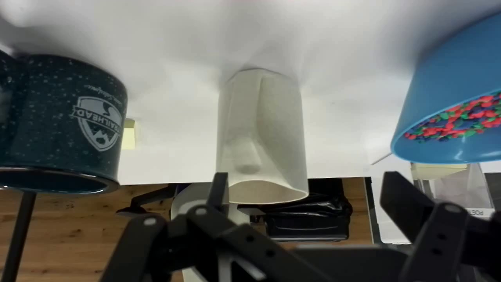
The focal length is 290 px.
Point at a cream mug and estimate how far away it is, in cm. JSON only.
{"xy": [269, 129], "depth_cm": 20.5}
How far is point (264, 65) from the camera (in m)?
0.240
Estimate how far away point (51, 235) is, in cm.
218.9
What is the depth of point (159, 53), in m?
0.224
